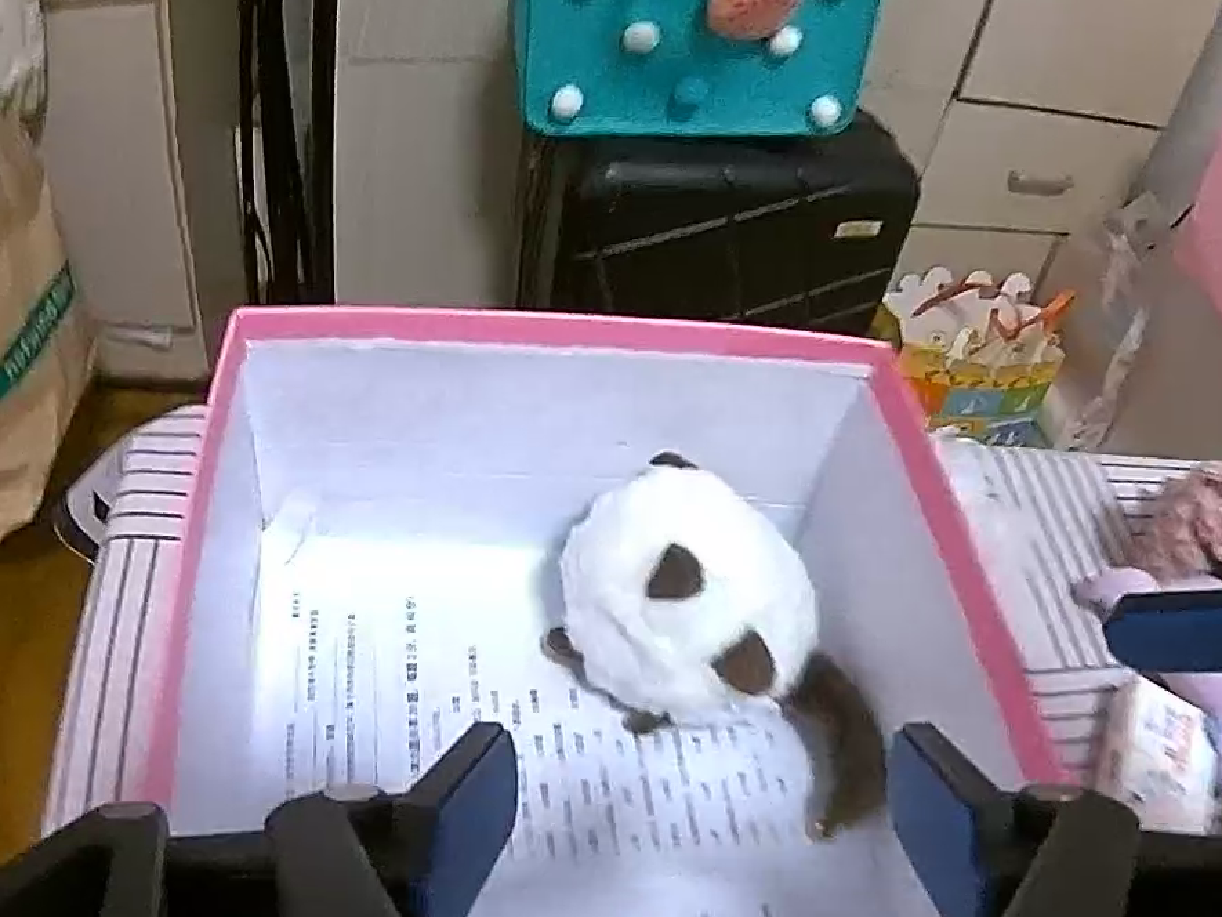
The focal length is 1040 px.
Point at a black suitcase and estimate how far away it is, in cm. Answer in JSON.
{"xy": [725, 216], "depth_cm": 85.2}
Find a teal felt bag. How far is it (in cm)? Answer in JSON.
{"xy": [702, 28], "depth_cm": 74.8}
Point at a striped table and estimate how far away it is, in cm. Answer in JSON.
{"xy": [133, 539], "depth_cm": 33.4}
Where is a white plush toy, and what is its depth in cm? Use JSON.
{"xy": [685, 604], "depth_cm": 29.2}
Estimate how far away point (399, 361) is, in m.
0.291
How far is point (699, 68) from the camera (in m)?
0.776
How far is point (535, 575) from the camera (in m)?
0.359
